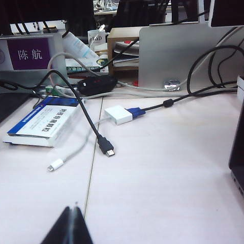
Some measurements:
(1) In this wrist-cam shot, is the blue-and-white box at (42, 123) on the left or the right side of the fingers?
Solution: Left
(2) Could you work out how far sideways the hand must move to line up with the white adapter at (119, 114) (m)?
Solution: Right by 0.058 meters
(3) What's the distance to the blue-and-white box at (42, 123) from the camera position (m)?
Solution: 0.456 meters
(4) The white adapter at (119, 114) — how far ahead of the fingertips along the approach axis (m)?
Solution: 0.371 meters
